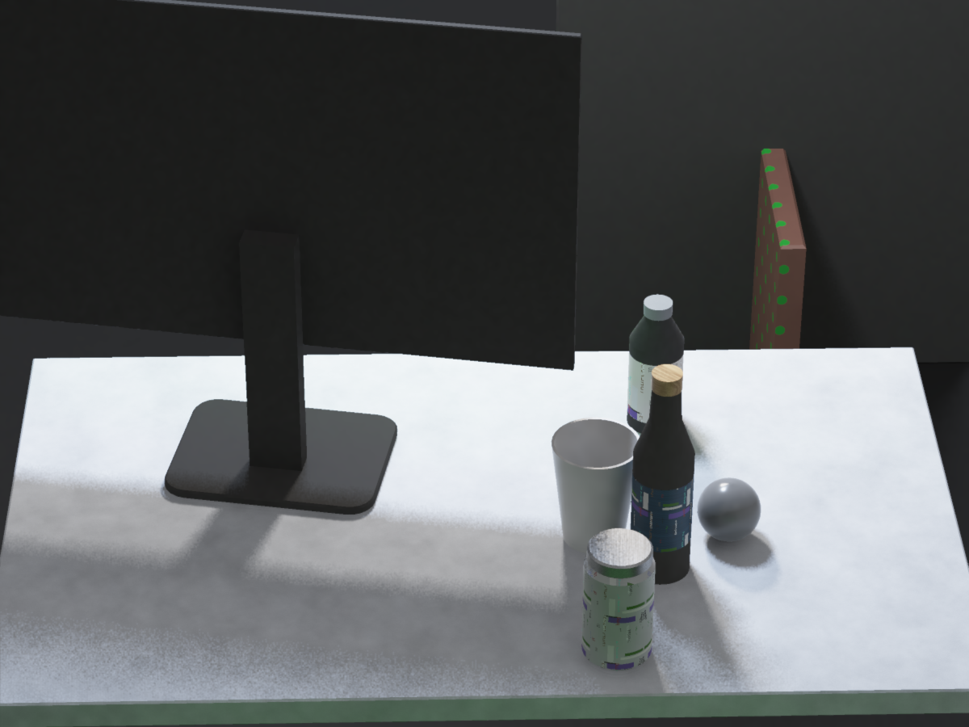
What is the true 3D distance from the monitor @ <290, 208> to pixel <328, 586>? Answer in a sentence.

Going straight from the monitor @ <290, 208> to pixel <328, 586> covers 0.37 m.

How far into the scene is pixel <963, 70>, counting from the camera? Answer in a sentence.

From the lens, pixel <963, 70> is about 4.56 m away.

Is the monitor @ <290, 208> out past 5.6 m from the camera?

No

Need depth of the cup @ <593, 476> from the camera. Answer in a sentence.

In camera coordinates, the cup @ <593, 476> has a depth of 3.07 m.

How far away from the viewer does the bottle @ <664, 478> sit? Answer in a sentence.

Along the camera's viewing axis, the bottle @ <664, 478> is 3.03 m out.

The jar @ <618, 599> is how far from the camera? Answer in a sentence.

From the lens, the jar @ <618, 599> is about 2.93 m away.

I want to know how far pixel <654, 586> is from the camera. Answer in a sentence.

Along the camera's viewing axis, pixel <654, 586> is 2.97 m out.

